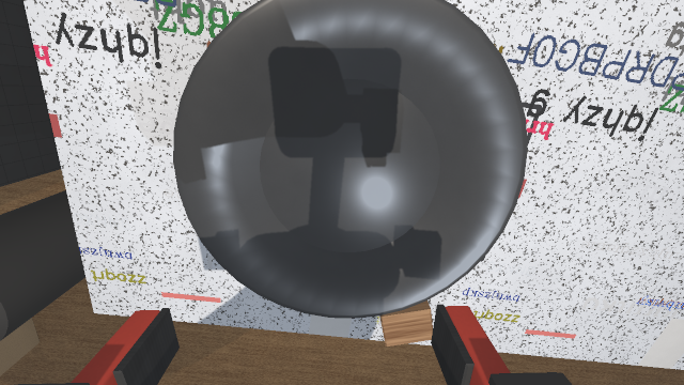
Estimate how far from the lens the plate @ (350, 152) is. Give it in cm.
18.0 cm
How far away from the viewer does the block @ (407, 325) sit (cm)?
21.0 cm
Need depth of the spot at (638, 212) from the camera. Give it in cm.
20.2 cm
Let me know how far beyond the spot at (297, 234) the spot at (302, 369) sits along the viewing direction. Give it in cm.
113.9 cm
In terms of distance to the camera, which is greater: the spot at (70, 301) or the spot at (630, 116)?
the spot at (70, 301)
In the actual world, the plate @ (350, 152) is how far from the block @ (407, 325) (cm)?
13.8 cm
